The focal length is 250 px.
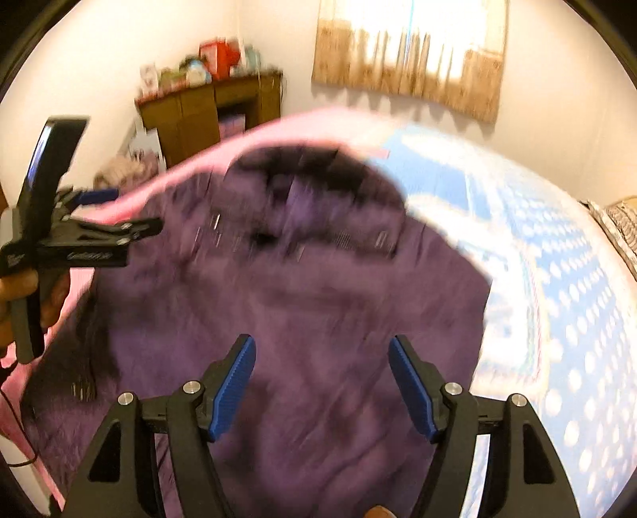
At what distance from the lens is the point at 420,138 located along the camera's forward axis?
72.9cm

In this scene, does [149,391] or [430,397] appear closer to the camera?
[430,397]

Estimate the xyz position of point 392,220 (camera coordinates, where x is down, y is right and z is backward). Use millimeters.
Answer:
(-60, 81, -261)

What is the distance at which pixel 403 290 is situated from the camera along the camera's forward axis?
216 millimetres

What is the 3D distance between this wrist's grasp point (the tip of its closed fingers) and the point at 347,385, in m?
0.06

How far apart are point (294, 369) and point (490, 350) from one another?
0.674ft

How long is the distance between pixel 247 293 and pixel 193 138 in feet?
5.18

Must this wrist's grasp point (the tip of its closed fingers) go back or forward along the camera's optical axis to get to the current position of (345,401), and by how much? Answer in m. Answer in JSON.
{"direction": "forward", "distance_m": 0.024}

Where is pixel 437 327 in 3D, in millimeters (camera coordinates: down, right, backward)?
(43, 98, -185)

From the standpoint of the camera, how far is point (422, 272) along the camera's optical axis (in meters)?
0.23

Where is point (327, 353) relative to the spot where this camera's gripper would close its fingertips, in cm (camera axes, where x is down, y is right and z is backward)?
(2.2, 0.5, -5.2)

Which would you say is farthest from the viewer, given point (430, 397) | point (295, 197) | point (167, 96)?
point (167, 96)

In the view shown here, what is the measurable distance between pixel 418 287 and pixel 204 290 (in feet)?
0.67

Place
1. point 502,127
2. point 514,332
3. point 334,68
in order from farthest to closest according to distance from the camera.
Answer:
point 334,68, point 502,127, point 514,332

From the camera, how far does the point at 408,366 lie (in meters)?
0.09

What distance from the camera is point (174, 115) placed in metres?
1.09

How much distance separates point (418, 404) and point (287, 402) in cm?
10.9

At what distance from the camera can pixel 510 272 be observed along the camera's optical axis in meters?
0.28

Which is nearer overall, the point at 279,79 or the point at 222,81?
the point at 222,81

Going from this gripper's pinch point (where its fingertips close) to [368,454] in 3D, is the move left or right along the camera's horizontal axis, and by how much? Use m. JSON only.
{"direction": "right", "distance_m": 0.030}

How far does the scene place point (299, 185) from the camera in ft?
1.07

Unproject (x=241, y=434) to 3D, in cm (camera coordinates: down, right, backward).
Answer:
(10.7, -5.2, -13.5)

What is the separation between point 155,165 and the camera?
1.29 metres

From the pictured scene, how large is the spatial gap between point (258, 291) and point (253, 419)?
114mm

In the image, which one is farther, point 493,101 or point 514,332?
point 493,101

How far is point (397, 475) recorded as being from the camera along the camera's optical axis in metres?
0.11

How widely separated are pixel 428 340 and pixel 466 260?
12.6 centimetres
